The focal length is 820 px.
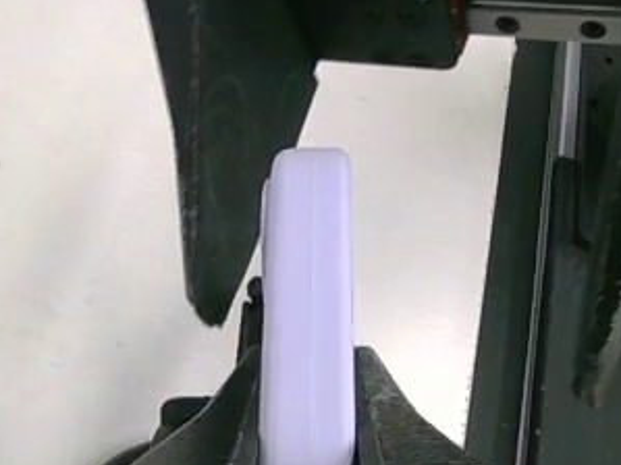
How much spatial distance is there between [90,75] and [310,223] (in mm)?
353

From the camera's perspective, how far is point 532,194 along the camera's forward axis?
488 mm

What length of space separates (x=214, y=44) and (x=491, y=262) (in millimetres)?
313

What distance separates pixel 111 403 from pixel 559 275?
255 millimetres

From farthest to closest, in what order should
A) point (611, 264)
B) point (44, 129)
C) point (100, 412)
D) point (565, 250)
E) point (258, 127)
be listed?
point (565, 250) → point (44, 129) → point (100, 412) → point (258, 127) → point (611, 264)

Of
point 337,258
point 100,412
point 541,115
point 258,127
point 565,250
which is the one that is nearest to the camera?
point 337,258

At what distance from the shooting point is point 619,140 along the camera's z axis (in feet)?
0.457

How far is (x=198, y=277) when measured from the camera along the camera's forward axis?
0.179 metres

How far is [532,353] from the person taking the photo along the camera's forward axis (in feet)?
1.433

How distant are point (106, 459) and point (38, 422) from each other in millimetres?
34

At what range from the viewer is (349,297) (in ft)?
0.376

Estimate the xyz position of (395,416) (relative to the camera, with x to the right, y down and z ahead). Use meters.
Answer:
(0.011, 0.024, 0.105)

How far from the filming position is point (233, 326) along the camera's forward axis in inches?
15.54

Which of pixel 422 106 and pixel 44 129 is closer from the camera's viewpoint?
pixel 44 129

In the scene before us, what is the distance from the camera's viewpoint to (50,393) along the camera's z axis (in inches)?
14.05

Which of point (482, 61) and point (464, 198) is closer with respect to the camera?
point (464, 198)

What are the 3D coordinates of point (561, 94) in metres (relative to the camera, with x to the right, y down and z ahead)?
(0.163, -0.089, 0.528)

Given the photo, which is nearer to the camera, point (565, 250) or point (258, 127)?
point (258, 127)

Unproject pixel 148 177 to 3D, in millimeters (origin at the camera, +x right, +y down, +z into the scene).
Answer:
(-83, -28, 421)

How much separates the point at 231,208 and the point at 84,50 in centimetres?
29.7

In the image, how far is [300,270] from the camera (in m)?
0.115

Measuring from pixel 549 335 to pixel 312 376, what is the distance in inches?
14.03

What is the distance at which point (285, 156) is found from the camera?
12.4cm
